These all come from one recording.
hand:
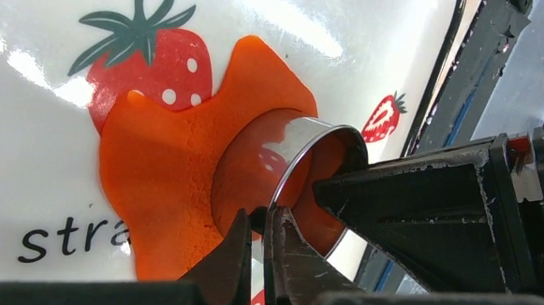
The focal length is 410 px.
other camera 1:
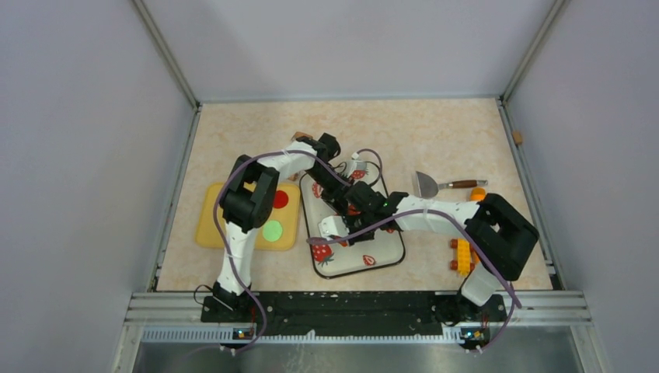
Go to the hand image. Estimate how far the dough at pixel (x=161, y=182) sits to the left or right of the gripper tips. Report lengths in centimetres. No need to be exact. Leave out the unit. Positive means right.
-4

